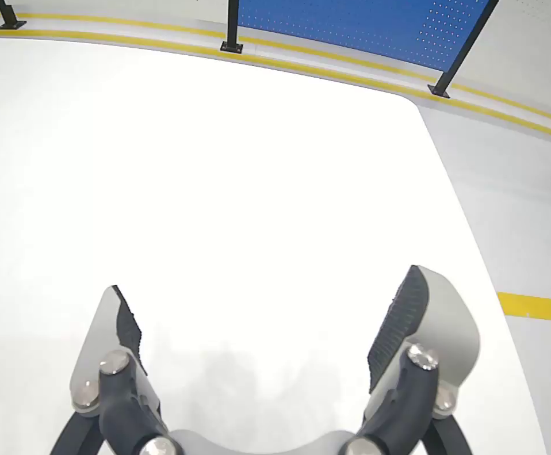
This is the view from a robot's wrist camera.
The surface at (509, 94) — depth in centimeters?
approximately 203 cm
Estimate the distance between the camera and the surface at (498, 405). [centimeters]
approximately 18 cm
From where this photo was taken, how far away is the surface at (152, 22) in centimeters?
approximately 186 cm
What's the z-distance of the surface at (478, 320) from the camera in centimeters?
approximately 22 cm
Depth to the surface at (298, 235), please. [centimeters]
approximately 24 cm
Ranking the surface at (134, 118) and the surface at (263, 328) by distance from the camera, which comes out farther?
the surface at (134, 118)
